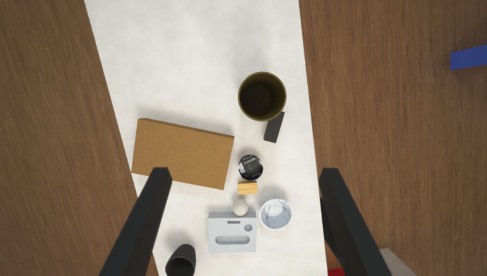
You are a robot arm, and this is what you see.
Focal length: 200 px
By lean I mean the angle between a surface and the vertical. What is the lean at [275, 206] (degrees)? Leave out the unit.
90
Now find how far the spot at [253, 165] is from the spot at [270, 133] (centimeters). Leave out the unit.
10
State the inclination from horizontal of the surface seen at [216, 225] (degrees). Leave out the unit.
0
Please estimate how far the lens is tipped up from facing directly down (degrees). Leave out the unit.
10
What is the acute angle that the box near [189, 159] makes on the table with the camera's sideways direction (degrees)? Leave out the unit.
12
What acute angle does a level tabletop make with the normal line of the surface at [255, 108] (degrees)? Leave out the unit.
90
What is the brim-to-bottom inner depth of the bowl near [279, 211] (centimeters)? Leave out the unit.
3
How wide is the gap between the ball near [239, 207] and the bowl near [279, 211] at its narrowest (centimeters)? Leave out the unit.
3
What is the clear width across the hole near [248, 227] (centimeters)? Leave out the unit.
2
